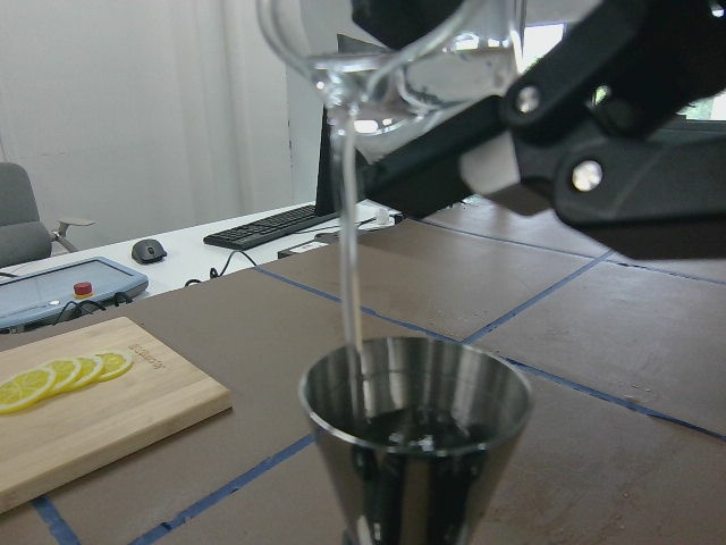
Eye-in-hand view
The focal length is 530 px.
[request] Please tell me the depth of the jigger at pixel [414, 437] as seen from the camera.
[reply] 169 millimetres
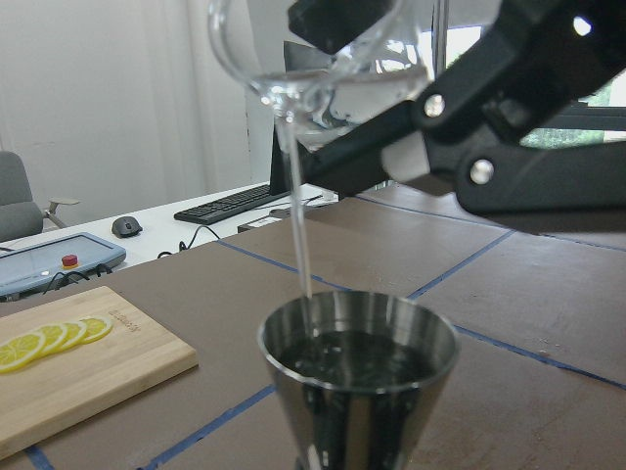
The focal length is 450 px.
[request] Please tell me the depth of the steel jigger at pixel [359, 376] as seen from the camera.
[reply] 152 millimetres
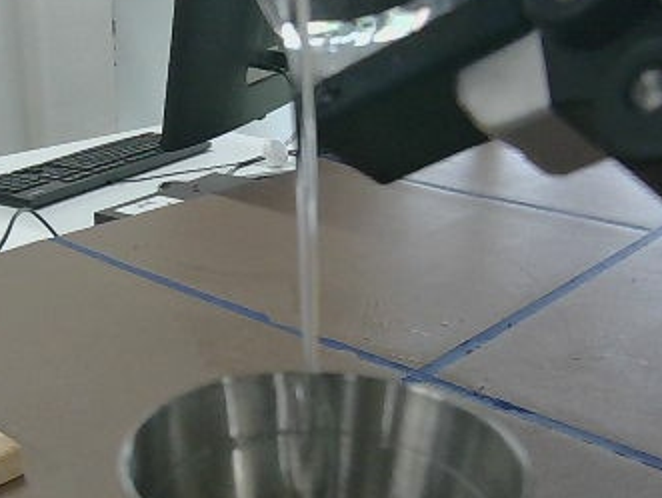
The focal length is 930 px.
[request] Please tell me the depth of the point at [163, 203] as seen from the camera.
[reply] 1071 millimetres
